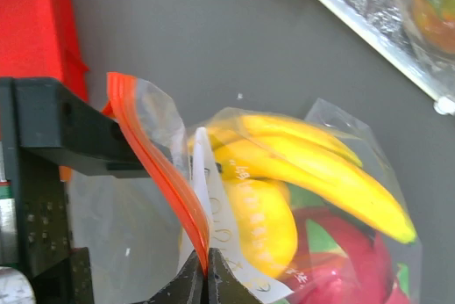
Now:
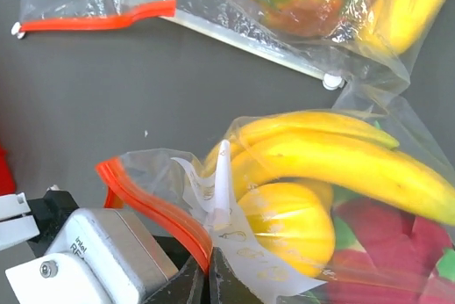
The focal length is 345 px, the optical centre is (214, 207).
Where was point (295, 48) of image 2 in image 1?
[427, 60]
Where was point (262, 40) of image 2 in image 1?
[389, 38]
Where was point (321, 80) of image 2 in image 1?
[434, 101]
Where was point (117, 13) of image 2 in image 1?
out of view
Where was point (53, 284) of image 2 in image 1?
moved
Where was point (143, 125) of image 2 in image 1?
[238, 86]
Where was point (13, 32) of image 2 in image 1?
out of view
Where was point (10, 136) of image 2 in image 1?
[94, 54]
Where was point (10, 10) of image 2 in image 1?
out of view
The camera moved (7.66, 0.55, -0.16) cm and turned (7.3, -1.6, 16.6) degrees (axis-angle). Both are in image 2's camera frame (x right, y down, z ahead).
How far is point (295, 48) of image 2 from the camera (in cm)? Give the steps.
In image 1: (427, 60)
Lens distortion: small
With the camera's turn undone = (427, 60) rotated by (-7.3, 1.6, -16.6) degrees = (385, 54)
Parallax in x = 385 − 295 = 90 px
Pixels from centre = 385 − 214 = 171 px
Depth = (focal length × move right − pixels from centre × move ahead) ÷ parallax = (345 × 7.66 − 171 × (-0.16)) ÷ 90 = (2642.7 − (-27.36)) ÷ 90 = 2670.06 ÷ 90 = 29.7 cm
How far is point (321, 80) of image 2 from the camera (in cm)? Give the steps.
In image 1: (434, 101)
Lens distortion: small
With the camera's turn undone = (434, 101) rotated by (-7.3, 1.6, -16.6) degrees = (406, 88)
Parallax in x = 406 − 321 = 85 px
Pixels from centre = 406 − 214 = 192 px
Depth = (focal length × move right − pixels from centre × move ahead) ÷ parallax = (345 × 7.66 − 192 × (-0.16)) ÷ 85 = (2642.7 − (-30.72)) ÷ 85 = 2673.42 ÷ 85 = 31.5 cm
